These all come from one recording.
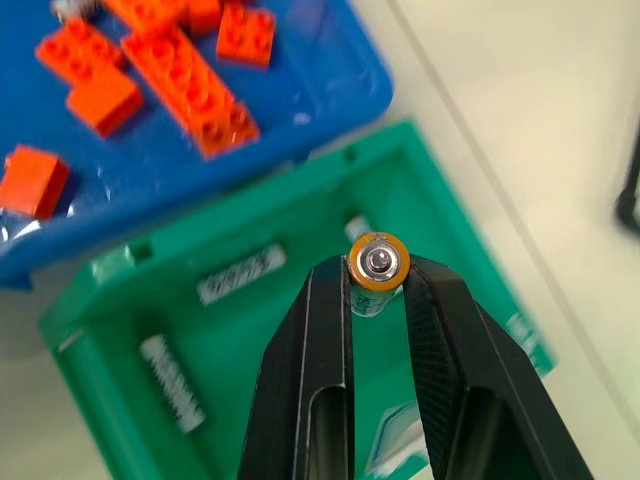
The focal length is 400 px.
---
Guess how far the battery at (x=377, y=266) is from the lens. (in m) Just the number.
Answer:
0.092
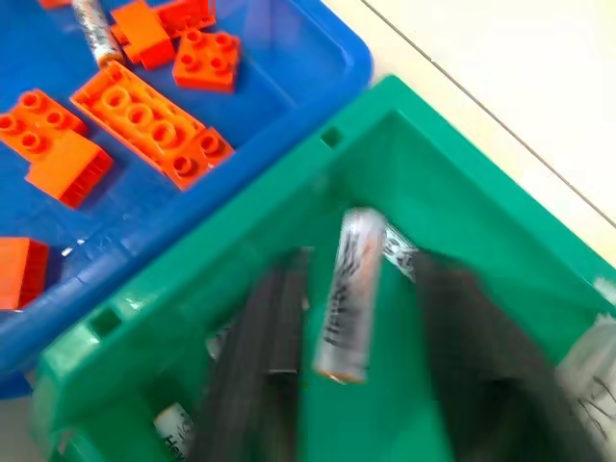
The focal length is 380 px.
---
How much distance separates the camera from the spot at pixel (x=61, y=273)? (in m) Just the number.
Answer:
0.174
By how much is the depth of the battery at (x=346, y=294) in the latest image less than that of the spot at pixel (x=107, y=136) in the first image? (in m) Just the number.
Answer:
0.090
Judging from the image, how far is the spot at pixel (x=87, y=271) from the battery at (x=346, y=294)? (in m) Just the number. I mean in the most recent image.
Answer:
0.083
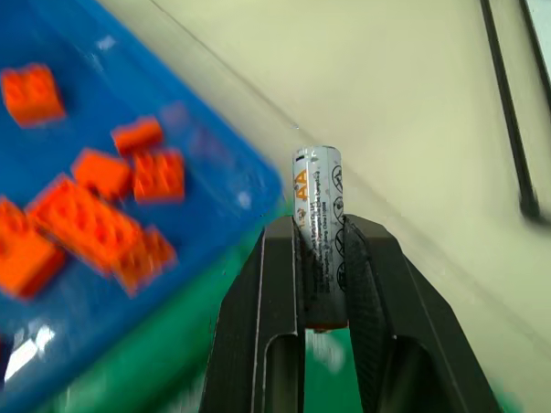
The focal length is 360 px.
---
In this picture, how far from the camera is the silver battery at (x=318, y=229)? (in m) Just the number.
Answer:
0.091
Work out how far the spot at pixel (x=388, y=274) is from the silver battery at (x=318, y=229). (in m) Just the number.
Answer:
0.026
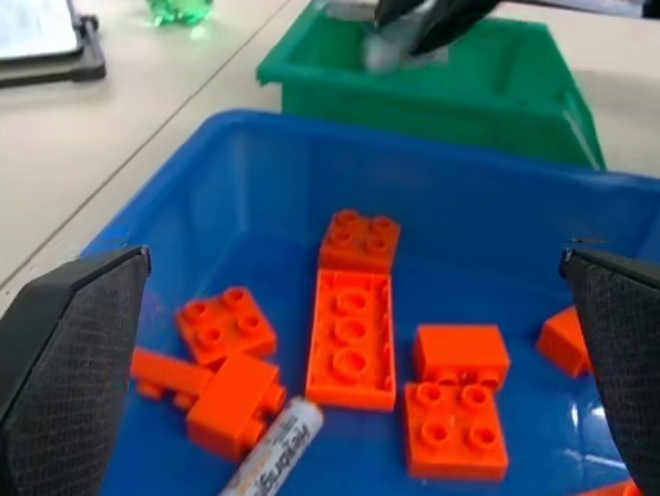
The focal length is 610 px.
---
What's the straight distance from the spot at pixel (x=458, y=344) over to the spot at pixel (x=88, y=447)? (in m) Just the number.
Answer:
0.171
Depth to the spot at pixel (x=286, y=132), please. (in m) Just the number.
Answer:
0.267
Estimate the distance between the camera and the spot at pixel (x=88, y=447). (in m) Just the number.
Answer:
0.073
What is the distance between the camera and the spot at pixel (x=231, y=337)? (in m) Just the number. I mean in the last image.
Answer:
0.227
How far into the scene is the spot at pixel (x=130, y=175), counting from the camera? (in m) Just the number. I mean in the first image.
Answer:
0.209
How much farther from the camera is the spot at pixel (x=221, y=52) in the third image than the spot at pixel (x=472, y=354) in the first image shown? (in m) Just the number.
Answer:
0.255
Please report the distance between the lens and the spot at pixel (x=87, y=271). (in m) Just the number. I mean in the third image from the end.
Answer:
0.120
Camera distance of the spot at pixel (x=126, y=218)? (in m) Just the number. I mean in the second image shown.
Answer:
0.184
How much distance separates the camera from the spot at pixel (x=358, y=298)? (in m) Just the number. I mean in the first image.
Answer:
0.105
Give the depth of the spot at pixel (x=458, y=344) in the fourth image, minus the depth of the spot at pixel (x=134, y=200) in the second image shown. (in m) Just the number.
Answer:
0.039
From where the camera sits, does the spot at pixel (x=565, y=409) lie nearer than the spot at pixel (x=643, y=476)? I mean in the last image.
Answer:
no
